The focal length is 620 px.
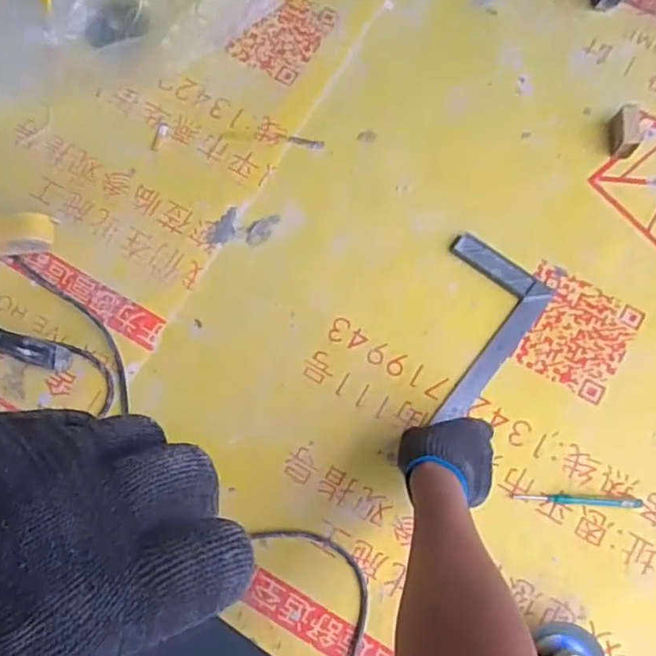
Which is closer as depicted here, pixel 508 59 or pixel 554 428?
pixel 554 428

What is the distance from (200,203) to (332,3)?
34.2 centimetres

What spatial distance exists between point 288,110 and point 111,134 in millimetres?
237

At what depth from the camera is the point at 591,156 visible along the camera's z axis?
90.8cm

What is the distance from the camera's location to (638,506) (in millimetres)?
750

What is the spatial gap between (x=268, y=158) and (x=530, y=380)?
0.438m

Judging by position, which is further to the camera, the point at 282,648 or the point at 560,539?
the point at 560,539

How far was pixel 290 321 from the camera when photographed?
2.604ft

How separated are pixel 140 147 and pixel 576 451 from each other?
26.36 inches

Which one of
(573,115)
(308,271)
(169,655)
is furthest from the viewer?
(573,115)

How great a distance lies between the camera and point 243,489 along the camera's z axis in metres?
0.714

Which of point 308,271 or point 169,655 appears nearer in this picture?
point 169,655

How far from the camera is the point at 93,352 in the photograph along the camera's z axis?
74.8 centimetres

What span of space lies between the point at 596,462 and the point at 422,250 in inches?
13.06

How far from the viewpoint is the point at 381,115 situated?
2.962 feet

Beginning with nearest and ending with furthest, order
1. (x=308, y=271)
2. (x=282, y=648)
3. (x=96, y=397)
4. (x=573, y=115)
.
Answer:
(x=282, y=648) < (x=96, y=397) < (x=308, y=271) < (x=573, y=115)

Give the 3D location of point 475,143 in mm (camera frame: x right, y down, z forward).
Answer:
(180, -226, 898)

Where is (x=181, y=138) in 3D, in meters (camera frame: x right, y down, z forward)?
(-0.201, -0.242, 0.864)

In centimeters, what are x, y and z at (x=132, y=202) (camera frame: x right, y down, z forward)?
(-25.9, -15.7, 82.6)

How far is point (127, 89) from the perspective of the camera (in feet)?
2.860

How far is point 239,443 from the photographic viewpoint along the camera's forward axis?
73.6cm

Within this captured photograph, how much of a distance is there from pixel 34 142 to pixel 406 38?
0.519 metres

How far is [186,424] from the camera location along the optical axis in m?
0.736
